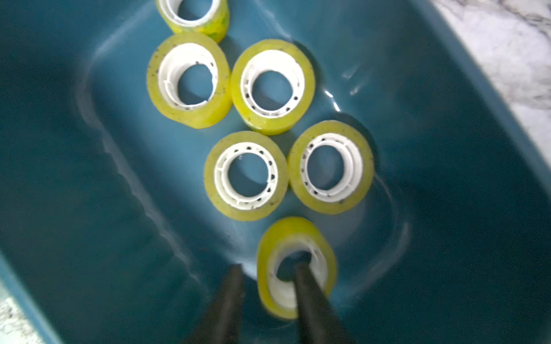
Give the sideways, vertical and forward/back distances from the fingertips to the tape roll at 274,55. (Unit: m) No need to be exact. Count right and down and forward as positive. [0.00, -0.09, 0.06]
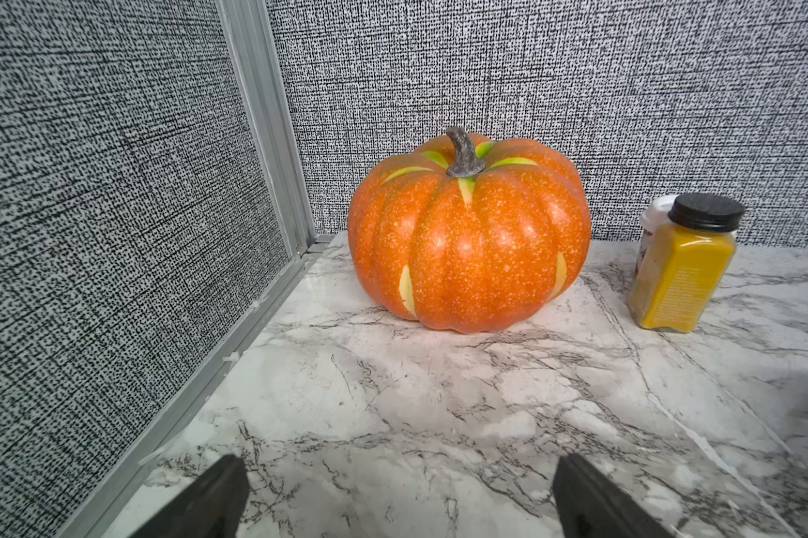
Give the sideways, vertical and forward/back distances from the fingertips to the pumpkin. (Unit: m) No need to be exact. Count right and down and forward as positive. [0.05, -0.03, 0.17]
